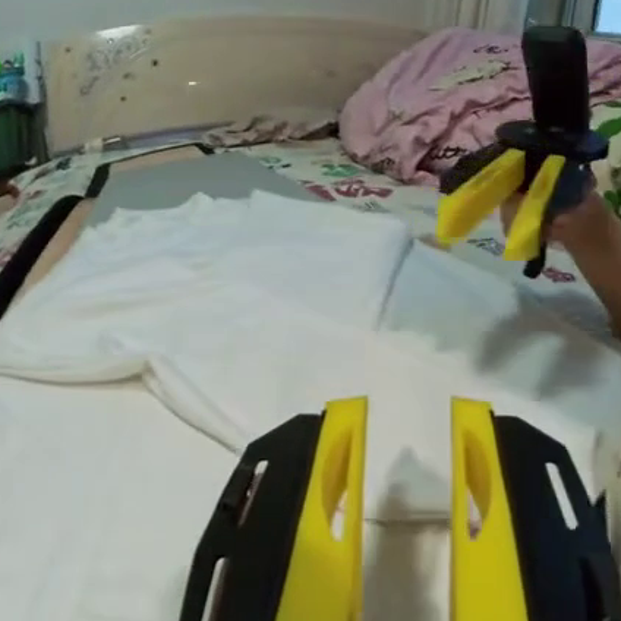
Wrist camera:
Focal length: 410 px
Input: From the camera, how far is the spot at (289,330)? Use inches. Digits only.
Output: 18.9
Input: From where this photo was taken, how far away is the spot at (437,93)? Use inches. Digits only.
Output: 55.6
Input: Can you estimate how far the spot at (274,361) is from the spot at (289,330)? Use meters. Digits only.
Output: 0.061
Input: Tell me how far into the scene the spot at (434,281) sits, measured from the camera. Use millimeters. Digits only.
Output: 597
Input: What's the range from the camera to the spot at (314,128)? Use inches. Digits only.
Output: 87.6
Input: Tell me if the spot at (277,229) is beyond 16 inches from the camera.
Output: Yes
